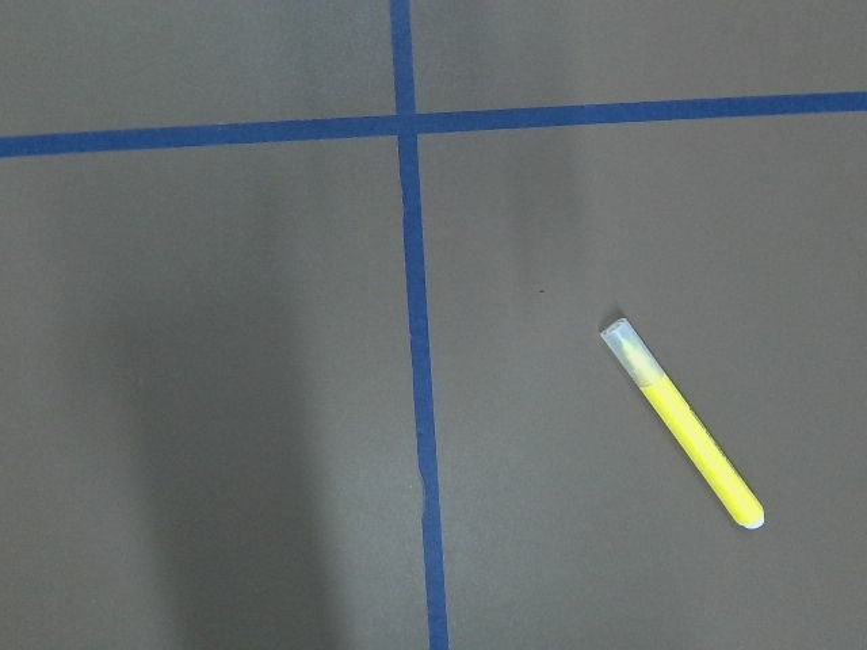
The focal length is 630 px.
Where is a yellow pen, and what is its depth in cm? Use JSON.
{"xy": [683, 423], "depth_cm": 33.3}
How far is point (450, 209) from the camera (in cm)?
32.6
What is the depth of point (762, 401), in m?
0.342
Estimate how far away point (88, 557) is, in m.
0.328
